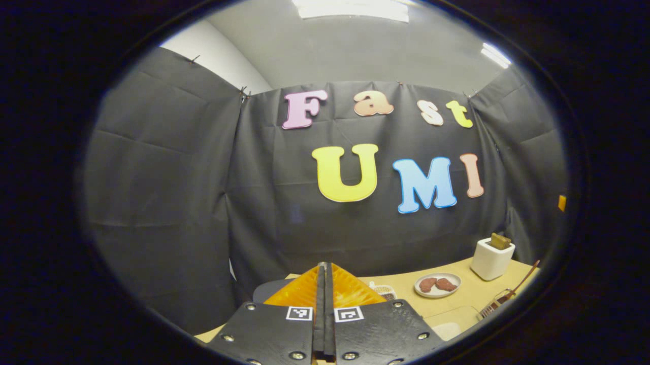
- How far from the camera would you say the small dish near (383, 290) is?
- 44.5 centimetres
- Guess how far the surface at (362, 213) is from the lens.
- 76.4 centimetres
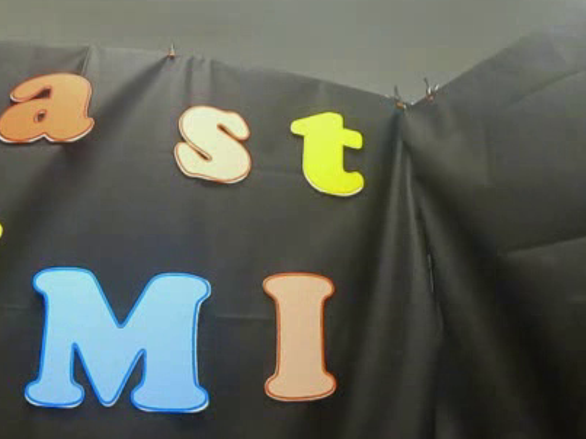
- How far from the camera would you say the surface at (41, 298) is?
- 84.1 centimetres
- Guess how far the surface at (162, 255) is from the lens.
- 97.9 centimetres
